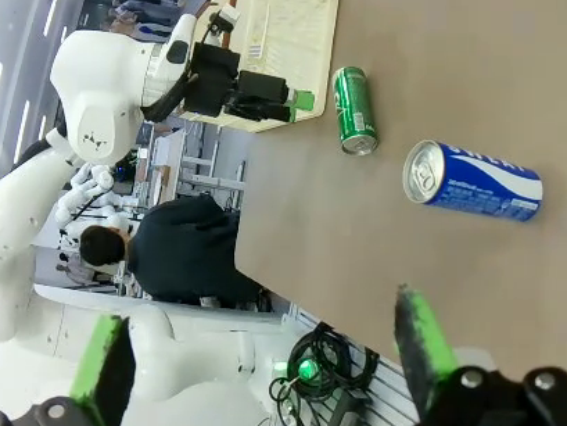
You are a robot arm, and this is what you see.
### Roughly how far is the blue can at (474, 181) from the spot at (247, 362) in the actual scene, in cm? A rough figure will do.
Around 73 centimeters.

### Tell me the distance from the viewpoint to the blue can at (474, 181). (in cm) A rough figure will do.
Around 39 centimeters.

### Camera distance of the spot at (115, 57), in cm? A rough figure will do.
Around 58 centimeters.

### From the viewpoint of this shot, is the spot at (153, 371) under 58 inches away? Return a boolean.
True

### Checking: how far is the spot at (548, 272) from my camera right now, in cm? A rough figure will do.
Around 41 centimeters.

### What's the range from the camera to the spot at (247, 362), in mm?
Around 995 millimeters.

